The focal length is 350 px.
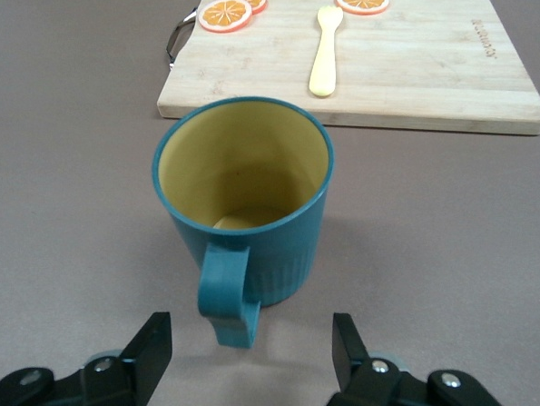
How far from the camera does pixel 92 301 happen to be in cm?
22.3

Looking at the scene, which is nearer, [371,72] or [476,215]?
[476,215]

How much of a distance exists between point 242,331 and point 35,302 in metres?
0.15

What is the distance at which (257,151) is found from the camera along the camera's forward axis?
210 mm

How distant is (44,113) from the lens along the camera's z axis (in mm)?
331

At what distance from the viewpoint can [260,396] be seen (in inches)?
7.40

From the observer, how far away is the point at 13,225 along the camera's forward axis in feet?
0.85

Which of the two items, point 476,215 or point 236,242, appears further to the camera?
point 476,215

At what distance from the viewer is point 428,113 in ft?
0.95

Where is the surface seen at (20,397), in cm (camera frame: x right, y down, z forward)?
(-6.8, 5.3, 9.5)

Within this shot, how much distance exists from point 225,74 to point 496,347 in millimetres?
293

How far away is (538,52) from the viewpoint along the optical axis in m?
0.35

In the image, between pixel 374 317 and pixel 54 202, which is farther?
pixel 54 202

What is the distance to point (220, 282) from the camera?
13.7 centimetres

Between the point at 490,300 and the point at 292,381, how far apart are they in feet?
0.43

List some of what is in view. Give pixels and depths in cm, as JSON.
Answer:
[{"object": "cup", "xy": [244, 203], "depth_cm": 25.1}]

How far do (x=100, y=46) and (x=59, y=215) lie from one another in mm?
228

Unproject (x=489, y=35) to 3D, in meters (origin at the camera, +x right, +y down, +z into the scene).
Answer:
(0.221, -0.168, 0.351)
